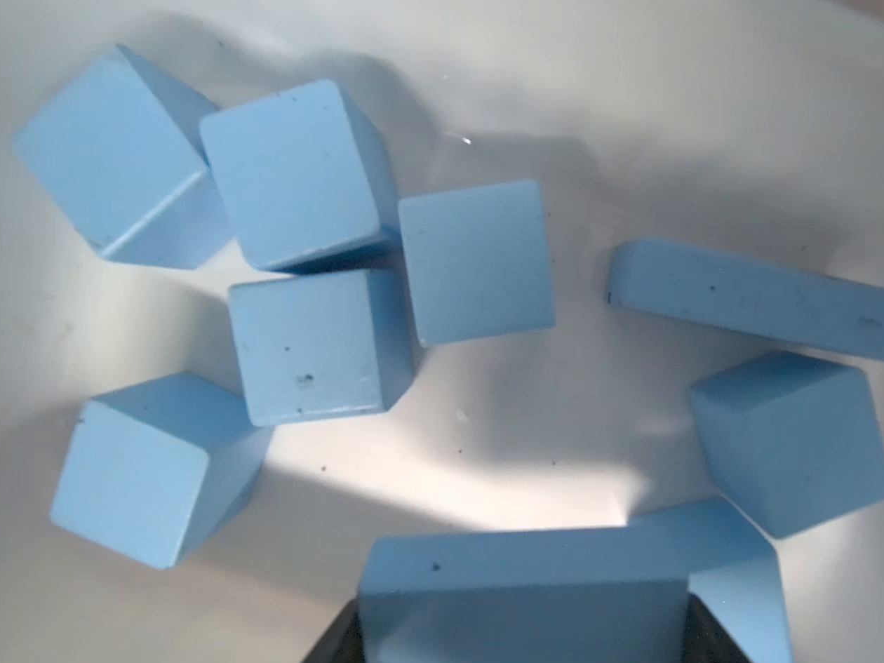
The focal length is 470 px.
(1) Treating the image as a 2D array with row 0 at the bottom, is the blue cube at (166, 450) in a higher-numbered row than the blue brick at (297, 156)? Return JSON.
Solution: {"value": "no"}
(2) Cropping in from just one edge, from which edge, top or bottom, would the blue brick at (297, 156) survive longer than the blue cube at (166, 450)? Return JSON.
Solution: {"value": "bottom"}
(3) Splitting the image down the middle, would the right piece hold more or less of the blue cube at (166, 450) than the left piece? Return JSON.
Solution: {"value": "less"}
(4) If a robot sorting these two by position mixed up its rule and ordered them left-to-right instead of right-to-left, which comes first, the blue brick at (297, 156) or the blue block at (110, 144)? Return JSON.
Solution: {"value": "the blue block"}
(5) Told to pick the object farther right in the photo, which should the robot choose: the blue brick at (297, 156) or the blue block at (110, 144)? Return JSON.
Solution: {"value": "the blue brick"}
